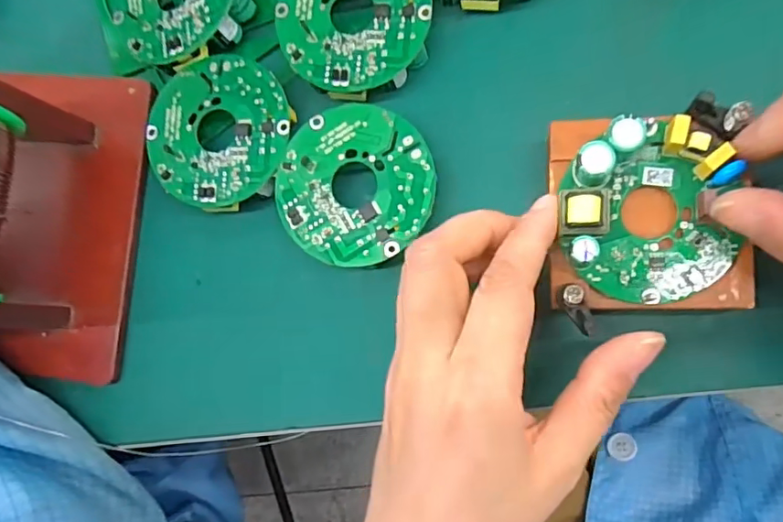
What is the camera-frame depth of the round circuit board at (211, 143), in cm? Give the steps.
Edge pixels: (220, 54), (220, 212)
True size across the view ≈ 6.9 cm
Apparent size = 212 - 54 = 158 px
Focal length ≈ 520 px
Distance = focal length · true size / apparent size = 520 · 6.9 / 158 = 22.7 cm
